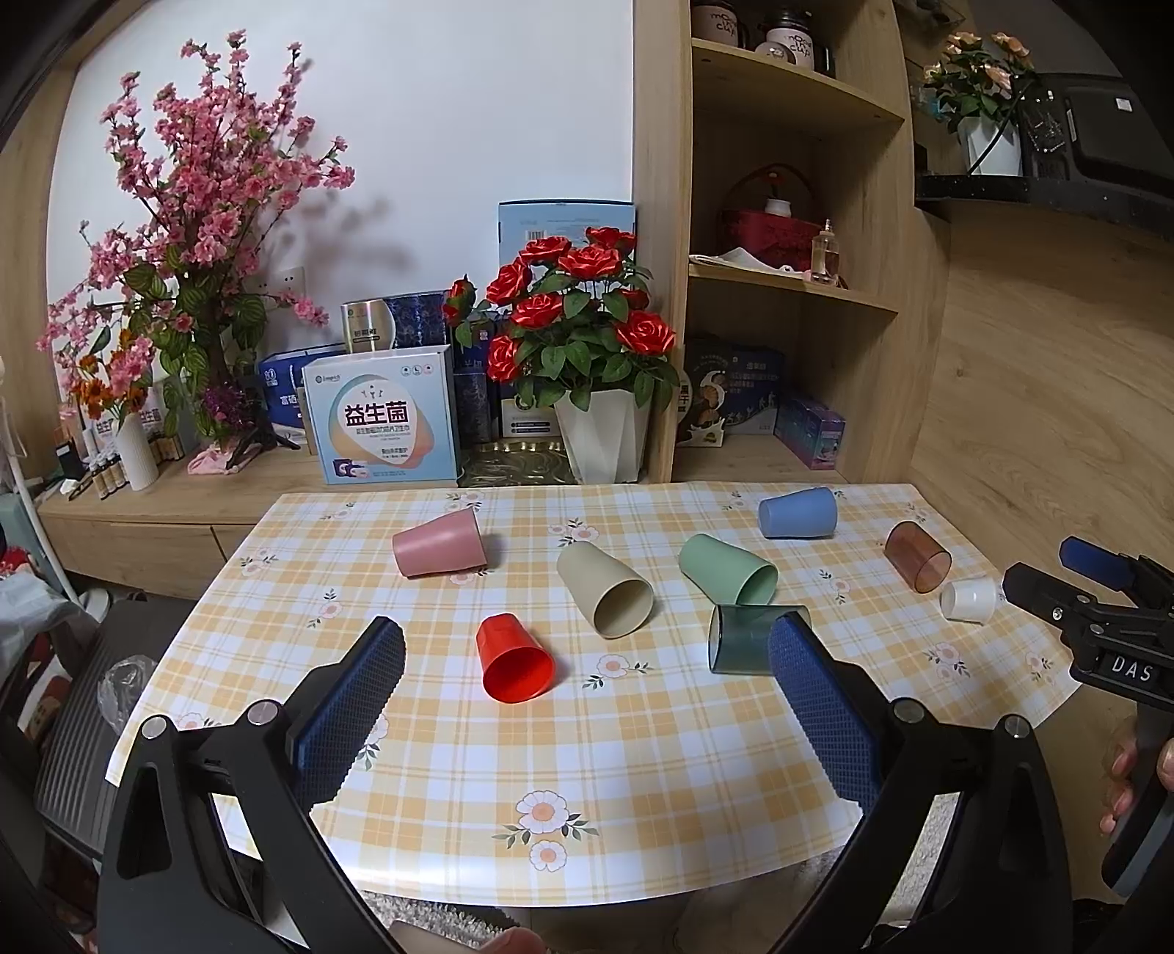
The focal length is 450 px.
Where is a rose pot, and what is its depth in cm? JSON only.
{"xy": [602, 441], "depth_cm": 71.1}
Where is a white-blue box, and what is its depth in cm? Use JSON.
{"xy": [386, 423], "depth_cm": 73.4}
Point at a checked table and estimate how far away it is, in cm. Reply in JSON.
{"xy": [646, 793], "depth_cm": 29.3}
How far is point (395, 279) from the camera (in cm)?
87.2
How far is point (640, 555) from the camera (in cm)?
57.2
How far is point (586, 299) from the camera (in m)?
0.534
